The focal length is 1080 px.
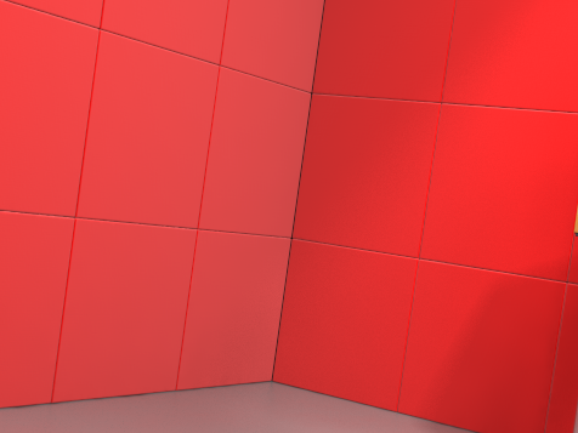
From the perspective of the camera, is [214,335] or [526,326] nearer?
[526,326]

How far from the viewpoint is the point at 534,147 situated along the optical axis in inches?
127

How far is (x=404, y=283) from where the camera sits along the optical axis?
3436 millimetres

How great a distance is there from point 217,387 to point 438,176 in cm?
98

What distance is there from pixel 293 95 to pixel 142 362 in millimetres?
1042

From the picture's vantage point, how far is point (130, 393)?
3.14 metres

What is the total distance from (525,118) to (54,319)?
150cm

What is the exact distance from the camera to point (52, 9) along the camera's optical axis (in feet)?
9.01

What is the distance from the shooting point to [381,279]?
3487 millimetres

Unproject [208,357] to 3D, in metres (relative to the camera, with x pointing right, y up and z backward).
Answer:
(-0.25, -0.45, -3.41)

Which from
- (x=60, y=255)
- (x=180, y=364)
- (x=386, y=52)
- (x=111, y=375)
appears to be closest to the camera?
(x=60, y=255)

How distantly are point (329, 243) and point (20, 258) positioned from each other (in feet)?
3.88

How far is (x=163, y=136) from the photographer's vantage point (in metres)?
3.13

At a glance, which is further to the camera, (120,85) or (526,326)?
(526,326)

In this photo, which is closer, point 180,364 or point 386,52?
point 180,364

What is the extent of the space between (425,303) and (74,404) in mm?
1135

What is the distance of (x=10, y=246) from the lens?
8.94ft

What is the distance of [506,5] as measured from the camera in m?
3.30

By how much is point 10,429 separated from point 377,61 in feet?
5.61

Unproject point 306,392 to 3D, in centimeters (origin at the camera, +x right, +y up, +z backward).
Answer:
(6, -59, -358)

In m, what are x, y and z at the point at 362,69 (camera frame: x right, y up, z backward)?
(0.24, 0.49, -3.59)

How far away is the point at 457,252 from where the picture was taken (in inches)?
131

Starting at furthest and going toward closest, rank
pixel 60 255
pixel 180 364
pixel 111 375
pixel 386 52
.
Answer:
pixel 386 52, pixel 180 364, pixel 111 375, pixel 60 255
